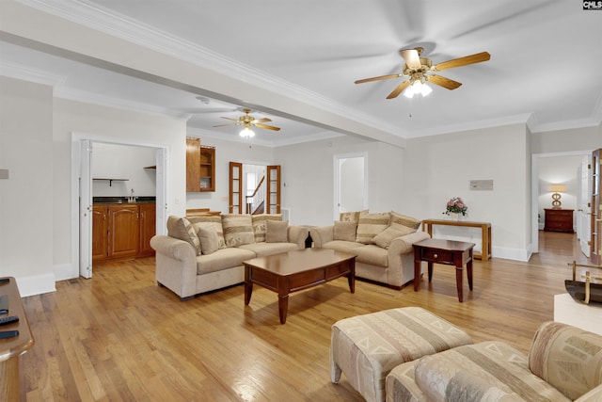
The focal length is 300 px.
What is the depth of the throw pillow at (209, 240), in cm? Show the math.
Opposite edges: (208, 227), (208, 254)
True span ≈ 34.6 cm
Apparent span = 254 − 227 = 27 px
Depth = focal length × true span ÷ apparent span = 300 × 34.6 ÷ 27 = 384.4 cm
